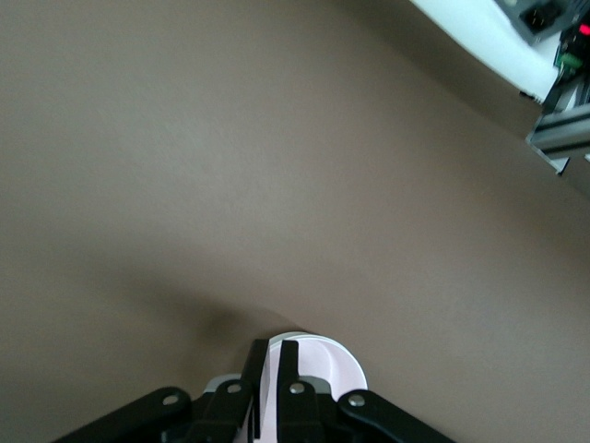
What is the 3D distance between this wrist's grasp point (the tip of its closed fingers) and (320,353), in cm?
17.1

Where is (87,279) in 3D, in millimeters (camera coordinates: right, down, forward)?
(-181, 46, 305)

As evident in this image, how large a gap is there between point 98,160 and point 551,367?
1.786ft

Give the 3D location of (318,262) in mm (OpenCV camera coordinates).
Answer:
(20, 37, 354)

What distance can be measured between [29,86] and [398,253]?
1.197 ft

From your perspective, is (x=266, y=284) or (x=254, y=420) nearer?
(x=254, y=420)

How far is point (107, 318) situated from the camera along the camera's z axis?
12.19 inches

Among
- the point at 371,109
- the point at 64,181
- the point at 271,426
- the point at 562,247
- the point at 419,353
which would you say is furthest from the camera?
the point at 562,247

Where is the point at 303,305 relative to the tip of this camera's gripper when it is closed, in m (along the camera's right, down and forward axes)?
(0.016, 0.016, 0.188)

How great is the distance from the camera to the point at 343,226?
14.13 inches

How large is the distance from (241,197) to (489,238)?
281mm

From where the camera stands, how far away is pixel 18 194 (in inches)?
11.44

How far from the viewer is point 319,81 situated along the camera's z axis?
34.7 centimetres

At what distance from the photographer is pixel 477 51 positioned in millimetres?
382

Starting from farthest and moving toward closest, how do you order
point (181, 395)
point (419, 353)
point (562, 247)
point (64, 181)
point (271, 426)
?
point (562, 247)
point (419, 353)
point (64, 181)
point (271, 426)
point (181, 395)

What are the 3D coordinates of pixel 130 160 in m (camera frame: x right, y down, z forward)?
(-0.146, -0.057, 0.309)

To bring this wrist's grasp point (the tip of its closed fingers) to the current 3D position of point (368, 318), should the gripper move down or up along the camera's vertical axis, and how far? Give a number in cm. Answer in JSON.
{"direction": "down", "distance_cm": 3.4}

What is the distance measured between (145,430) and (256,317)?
0.246 metres

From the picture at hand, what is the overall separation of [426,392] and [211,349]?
0.238 meters

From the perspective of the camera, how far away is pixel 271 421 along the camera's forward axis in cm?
27.2

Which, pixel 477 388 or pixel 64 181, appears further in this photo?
pixel 477 388

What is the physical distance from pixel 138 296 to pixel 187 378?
0.088m

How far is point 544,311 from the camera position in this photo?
1.387 ft

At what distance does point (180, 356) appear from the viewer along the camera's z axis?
325mm

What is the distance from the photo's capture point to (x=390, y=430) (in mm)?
95

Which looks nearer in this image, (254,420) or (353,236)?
(254,420)

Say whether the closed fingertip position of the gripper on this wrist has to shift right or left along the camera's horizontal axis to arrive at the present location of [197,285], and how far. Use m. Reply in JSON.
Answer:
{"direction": "left", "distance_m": 0.081}
